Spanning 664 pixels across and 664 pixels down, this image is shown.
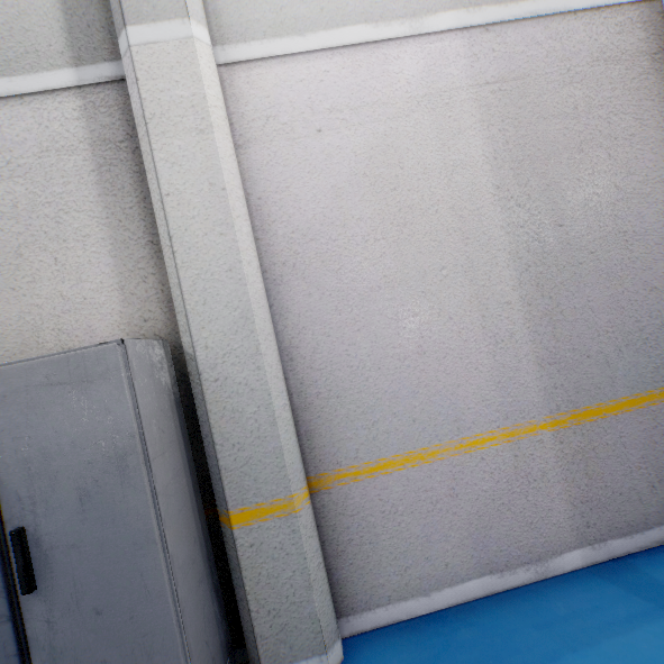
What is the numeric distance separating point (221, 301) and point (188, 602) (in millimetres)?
1615

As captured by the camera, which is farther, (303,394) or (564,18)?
(564,18)

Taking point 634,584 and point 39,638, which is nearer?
point 39,638

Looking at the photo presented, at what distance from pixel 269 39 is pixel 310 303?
1.89 metres

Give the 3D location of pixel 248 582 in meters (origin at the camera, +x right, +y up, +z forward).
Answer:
(-0.50, -1.50, 2.15)

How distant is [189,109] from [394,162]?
4.55 feet

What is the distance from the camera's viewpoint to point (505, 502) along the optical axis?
2.54 m

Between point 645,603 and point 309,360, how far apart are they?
253 centimetres

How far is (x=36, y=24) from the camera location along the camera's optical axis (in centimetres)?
240

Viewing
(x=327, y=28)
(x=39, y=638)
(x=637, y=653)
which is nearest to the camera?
(x=39, y=638)

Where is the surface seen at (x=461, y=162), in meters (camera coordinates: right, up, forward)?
(0.94, 1.23, 2.61)

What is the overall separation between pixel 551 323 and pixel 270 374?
2.04 m

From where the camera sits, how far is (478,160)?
2615 mm

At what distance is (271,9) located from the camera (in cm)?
254

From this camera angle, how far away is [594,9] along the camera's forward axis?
2.74m

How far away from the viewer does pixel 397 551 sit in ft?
8.08

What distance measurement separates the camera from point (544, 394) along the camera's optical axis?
2589 millimetres

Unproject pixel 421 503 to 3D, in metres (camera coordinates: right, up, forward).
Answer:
(0.62, -1.19, 2.49)

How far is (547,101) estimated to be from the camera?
2.68m

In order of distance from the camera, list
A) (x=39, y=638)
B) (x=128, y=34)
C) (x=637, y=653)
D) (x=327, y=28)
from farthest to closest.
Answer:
(x=327, y=28) → (x=128, y=34) → (x=637, y=653) → (x=39, y=638)

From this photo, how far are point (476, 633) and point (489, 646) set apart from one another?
11cm

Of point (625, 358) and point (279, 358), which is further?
point (625, 358)

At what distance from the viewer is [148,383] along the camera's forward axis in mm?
1939
